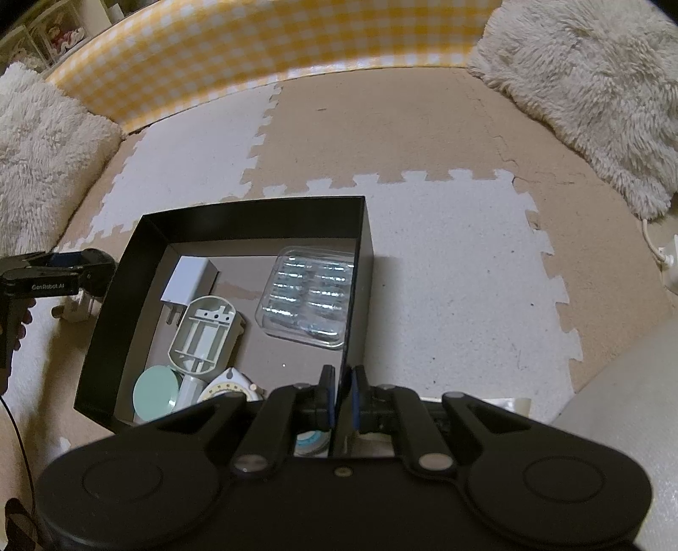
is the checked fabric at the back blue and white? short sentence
No, the checked fabric is yellow and white.
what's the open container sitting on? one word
Mat
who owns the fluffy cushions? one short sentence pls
The photo can't tell me who owns them.
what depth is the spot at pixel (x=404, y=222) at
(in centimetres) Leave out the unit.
27.3
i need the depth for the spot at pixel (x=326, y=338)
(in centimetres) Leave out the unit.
23.0
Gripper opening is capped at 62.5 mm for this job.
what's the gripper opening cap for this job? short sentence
The gripper opening is capped at 62.5 mm.
